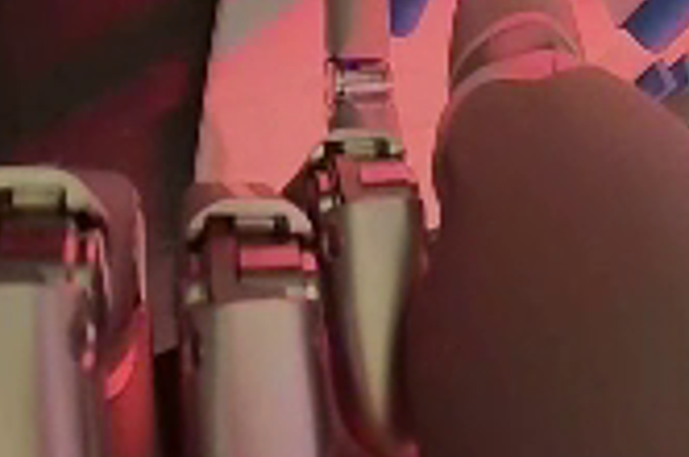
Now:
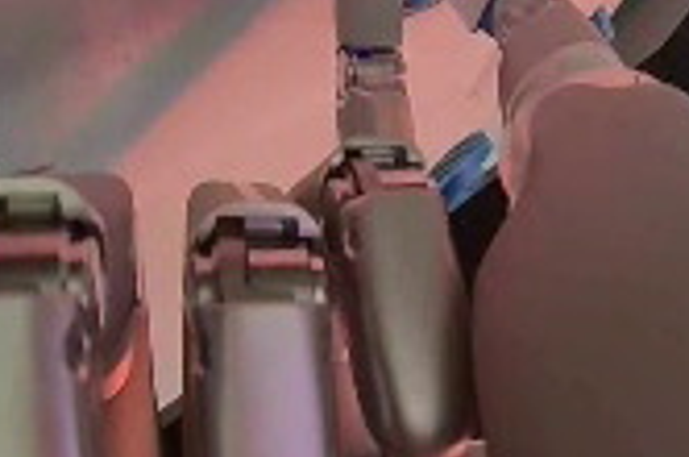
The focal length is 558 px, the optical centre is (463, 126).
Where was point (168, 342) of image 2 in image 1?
hidden
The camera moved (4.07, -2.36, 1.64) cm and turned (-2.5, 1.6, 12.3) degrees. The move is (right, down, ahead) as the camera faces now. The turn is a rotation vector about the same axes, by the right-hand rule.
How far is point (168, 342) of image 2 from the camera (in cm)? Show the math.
Same point in image 1: hidden, so can't triangulate
Depth ≈ 24.0 cm
